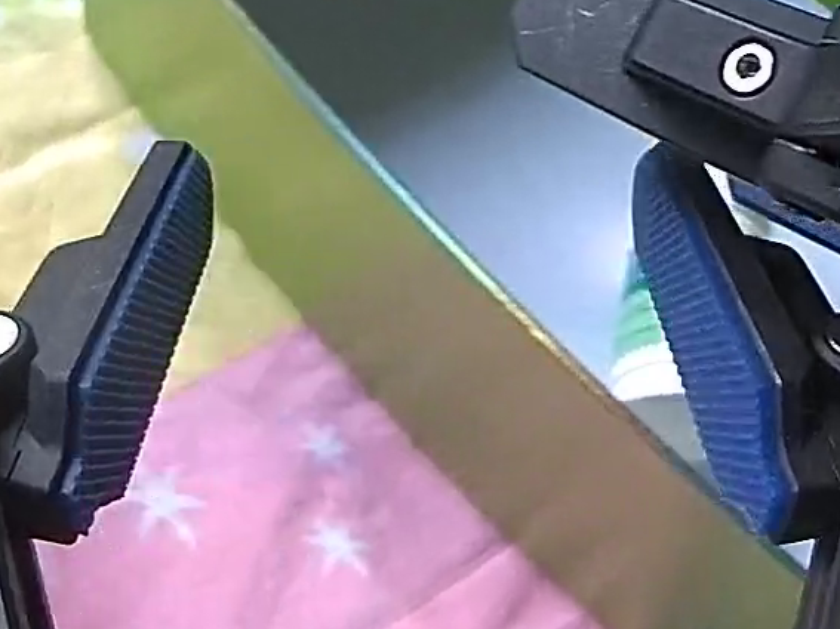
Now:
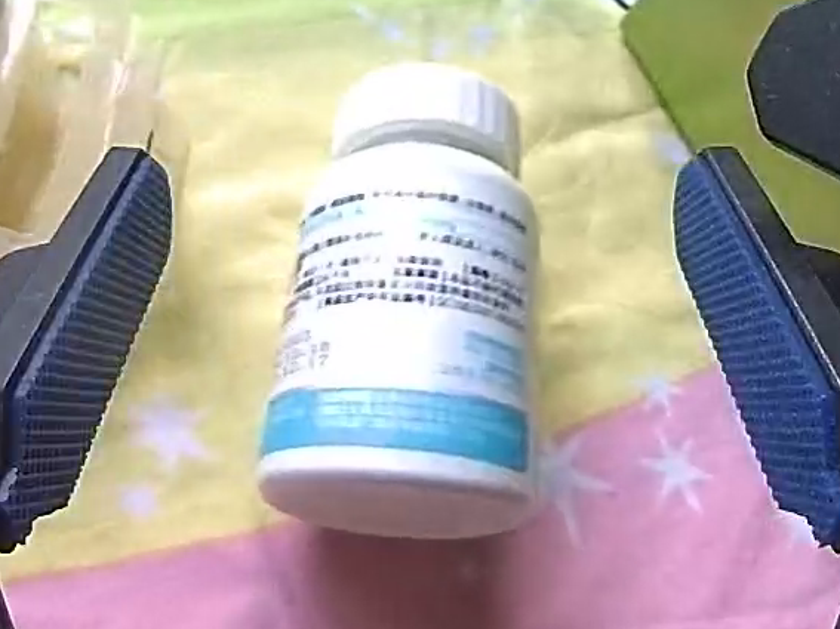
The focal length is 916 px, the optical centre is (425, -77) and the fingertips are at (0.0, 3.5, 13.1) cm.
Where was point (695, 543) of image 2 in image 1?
[194, 579]
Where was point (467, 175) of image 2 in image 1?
out of view
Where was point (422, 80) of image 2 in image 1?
out of view
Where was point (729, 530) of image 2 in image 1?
[237, 562]
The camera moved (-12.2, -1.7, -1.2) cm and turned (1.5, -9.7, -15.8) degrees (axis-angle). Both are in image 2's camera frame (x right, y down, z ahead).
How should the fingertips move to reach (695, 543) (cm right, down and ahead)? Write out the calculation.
Same point in image 1: (194, 579)
Lens distortion: too large to triangulate
Estimated depth ≈ 17.0 cm
Right of the camera ≈ 6.3 cm
Down from the camera ≈ 14.4 cm
Offset = (right, down, depth) − fingertips = (6.3, 14.4, 17.0) − (0.0, 3.5, 13.1) = (6.3, 10.9, 3.9) cm
Between the fingers? no
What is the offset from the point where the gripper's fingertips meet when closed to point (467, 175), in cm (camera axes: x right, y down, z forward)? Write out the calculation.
Same point in image 1: out of view, so can't triangulate
Estimated depth ≈ 17.5 cm
Right of the camera ≈ 0.8 cm
Down from the camera ≈ 5.0 cm
Offset = (right, down, depth) − fingertips = (0.8, 5.0, 17.5) − (0.0, 3.5, 13.1) = (0.8, 1.5, 4.4) cm
Between the fingers? no
